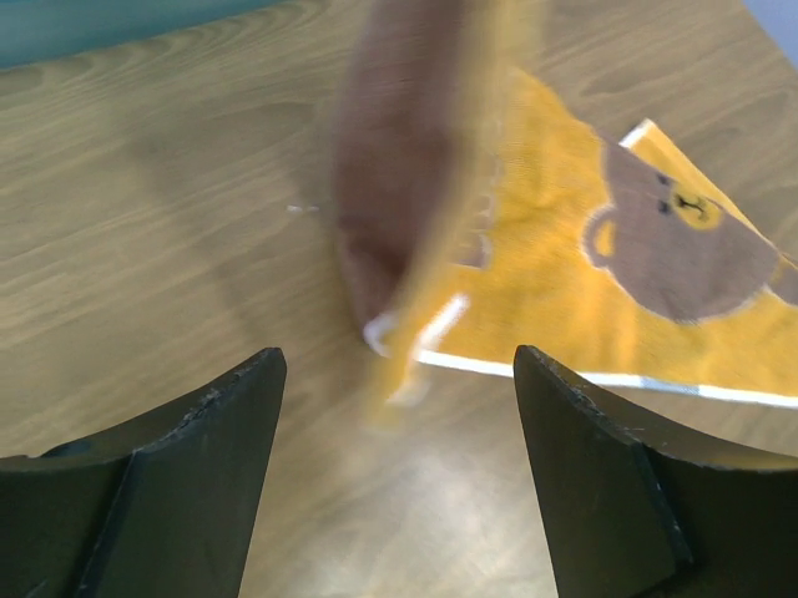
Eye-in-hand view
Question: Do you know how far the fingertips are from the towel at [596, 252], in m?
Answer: 0.187 meters

